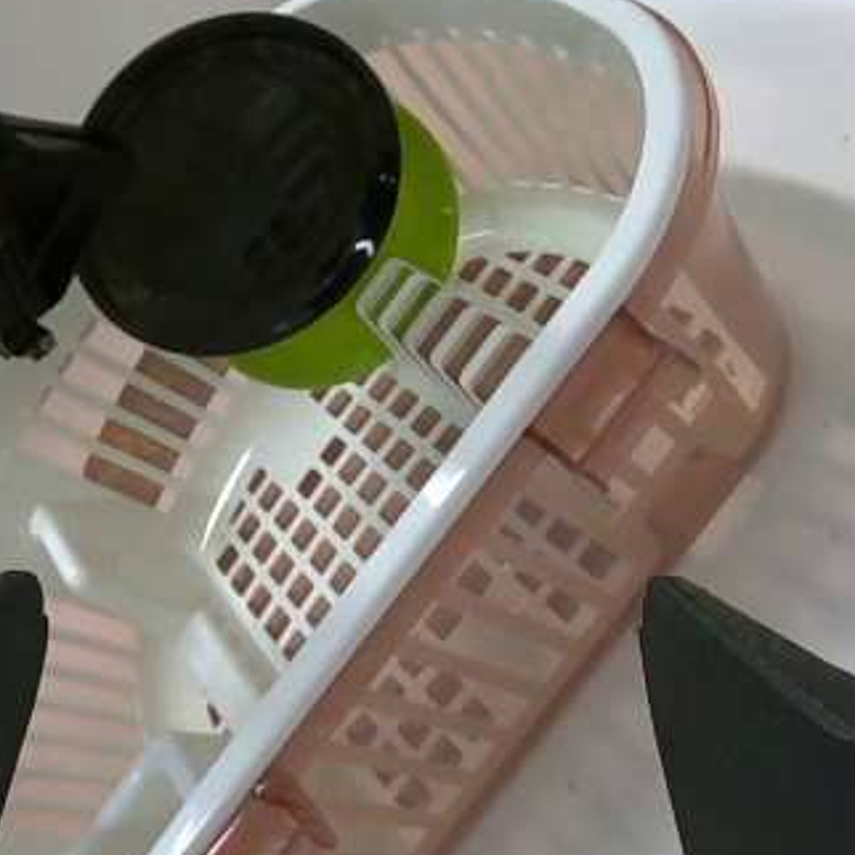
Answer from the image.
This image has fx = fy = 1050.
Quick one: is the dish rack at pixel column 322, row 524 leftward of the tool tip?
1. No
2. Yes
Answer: 2.
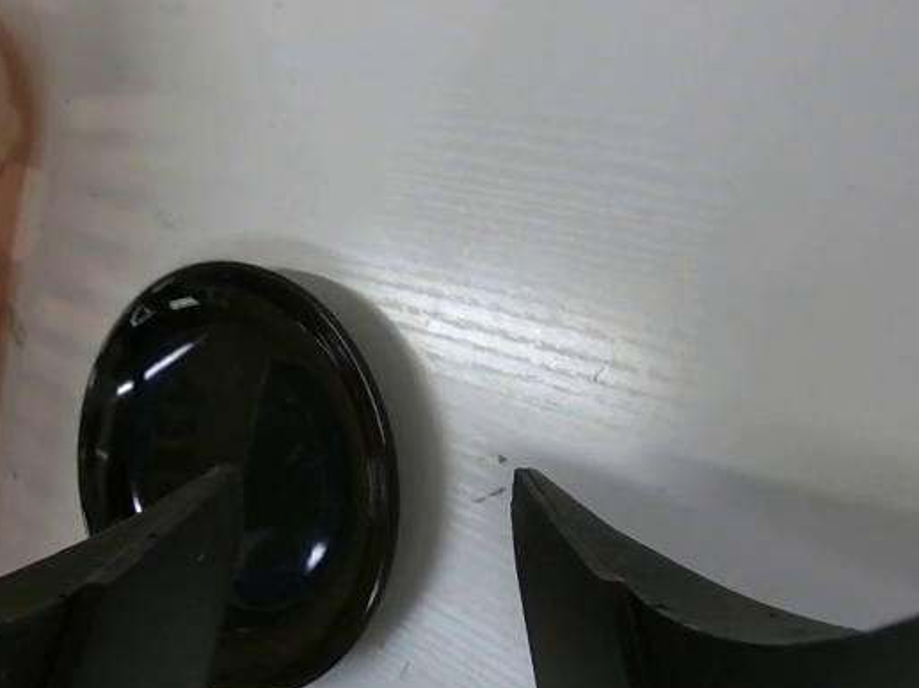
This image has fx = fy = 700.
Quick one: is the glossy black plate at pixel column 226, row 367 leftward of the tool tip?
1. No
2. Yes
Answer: 2.
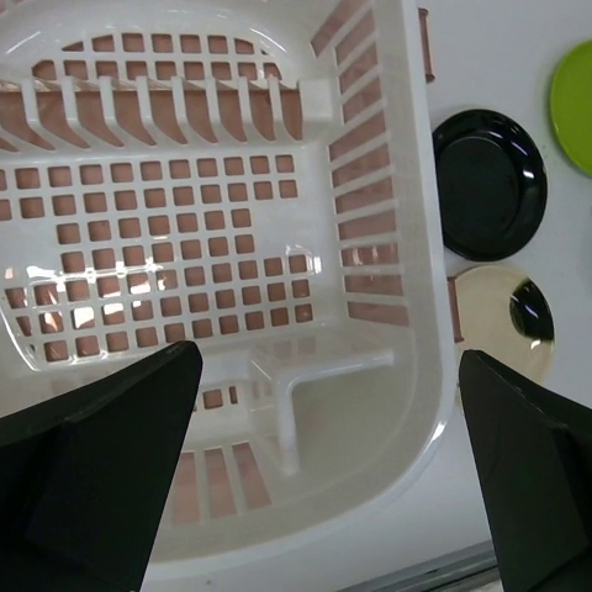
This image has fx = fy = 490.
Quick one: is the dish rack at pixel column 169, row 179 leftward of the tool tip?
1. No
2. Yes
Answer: 2.
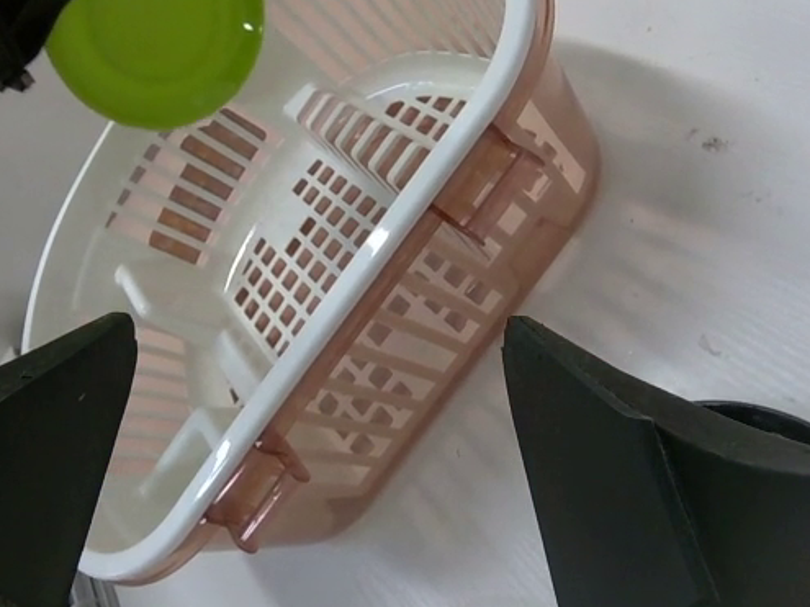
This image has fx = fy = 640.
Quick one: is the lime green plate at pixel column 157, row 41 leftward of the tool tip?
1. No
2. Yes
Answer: 2.
